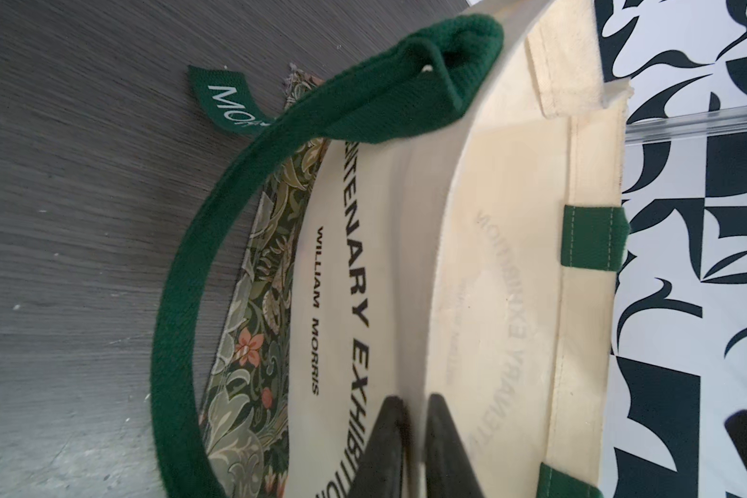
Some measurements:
| gripper advance to level with the canvas bag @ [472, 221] | 6 in |
| the canvas bag lateral side vs the fingertips | right |
